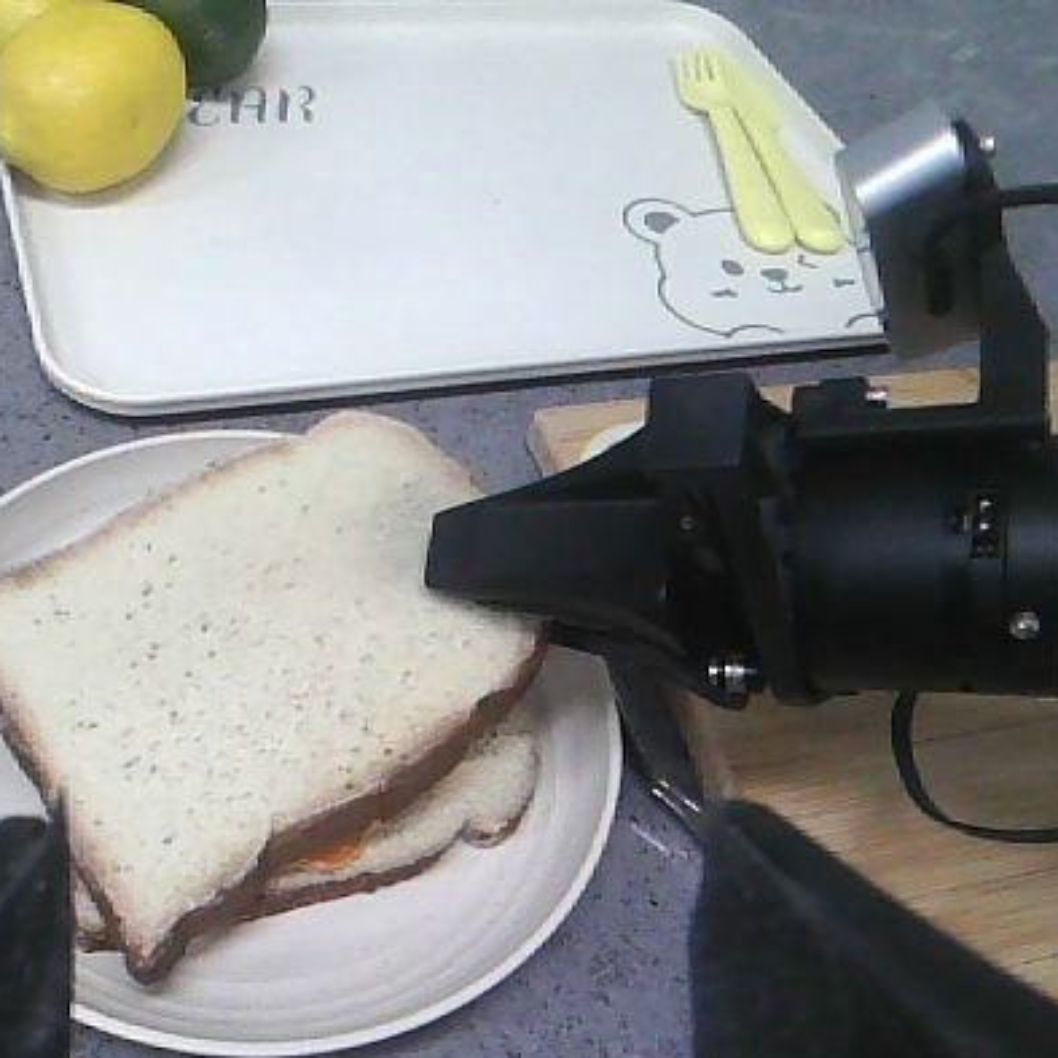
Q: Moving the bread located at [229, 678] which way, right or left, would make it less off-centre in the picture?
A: Right
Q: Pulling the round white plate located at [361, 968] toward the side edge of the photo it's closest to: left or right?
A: Left
